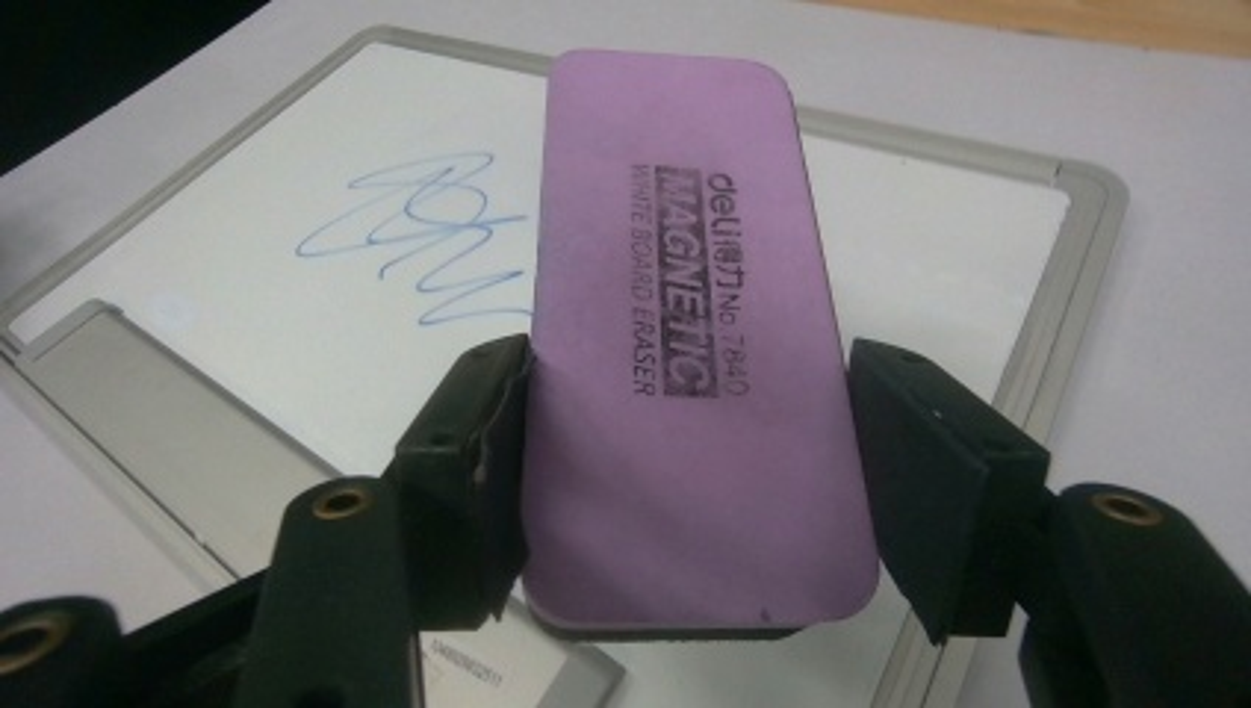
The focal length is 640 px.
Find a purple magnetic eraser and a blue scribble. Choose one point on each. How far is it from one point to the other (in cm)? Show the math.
Purple magnetic eraser: at (697, 508), depth: about 8.5 cm
Blue scribble: at (420, 213), depth: about 31.5 cm
Offset across the image: about 14.2 cm
Depth offset = 31.5 - 8.5 = 23.0 cm
Total distance = sqrt(offset across the image^2 + depth offset^2) = sqrt(14.2^2 + 23.0^2) = 27.0 cm
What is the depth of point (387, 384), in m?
0.257
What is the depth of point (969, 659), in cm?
16.6
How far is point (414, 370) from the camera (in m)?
0.259
